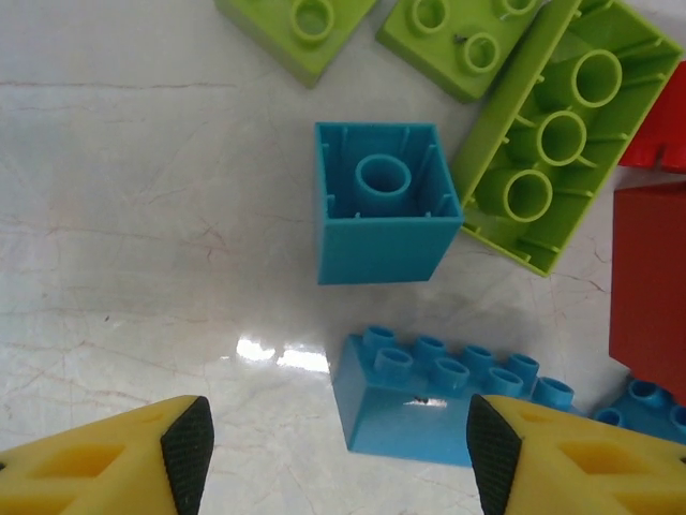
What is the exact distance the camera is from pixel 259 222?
0.391 ft

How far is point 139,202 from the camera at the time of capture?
11.4 cm

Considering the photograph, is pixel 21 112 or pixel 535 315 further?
pixel 535 315

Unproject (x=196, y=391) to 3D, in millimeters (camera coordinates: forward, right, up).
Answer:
(128, -43, -40)

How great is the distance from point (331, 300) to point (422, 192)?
4.2 centimetres

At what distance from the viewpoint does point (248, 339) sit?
4.97 inches

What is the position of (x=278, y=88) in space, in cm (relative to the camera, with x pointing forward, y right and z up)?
(11.2, -1.6, 4.5)

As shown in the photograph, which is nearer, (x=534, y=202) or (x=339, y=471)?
(x=534, y=202)

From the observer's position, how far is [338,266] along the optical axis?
0.105 m

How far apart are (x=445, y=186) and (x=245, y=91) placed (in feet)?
0.190

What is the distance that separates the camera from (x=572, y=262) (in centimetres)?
13.5

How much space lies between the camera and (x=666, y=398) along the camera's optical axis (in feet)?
0.443

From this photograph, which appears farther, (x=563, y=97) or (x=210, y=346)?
(x=210, y=346)

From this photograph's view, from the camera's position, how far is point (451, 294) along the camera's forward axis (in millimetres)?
132

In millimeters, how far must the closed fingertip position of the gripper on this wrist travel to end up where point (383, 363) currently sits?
19

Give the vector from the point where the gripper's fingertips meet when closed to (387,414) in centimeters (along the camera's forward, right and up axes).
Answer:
(1.0, 1.2, -0.3)

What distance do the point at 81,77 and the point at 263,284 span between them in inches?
2.79

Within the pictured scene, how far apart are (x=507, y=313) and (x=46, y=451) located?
0.124 metres

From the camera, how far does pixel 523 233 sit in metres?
0.122

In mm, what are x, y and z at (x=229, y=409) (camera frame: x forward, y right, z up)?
(130, -33, -47)

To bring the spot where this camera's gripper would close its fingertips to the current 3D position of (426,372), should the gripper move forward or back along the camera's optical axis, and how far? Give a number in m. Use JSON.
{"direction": "forward", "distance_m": 0.020}

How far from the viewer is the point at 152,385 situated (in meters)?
0.125

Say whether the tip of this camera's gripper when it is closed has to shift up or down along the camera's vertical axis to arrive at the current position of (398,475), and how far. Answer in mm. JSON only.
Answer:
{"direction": "down", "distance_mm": 40}

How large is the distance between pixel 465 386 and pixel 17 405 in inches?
5.03

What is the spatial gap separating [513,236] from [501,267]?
1.3 centimetres
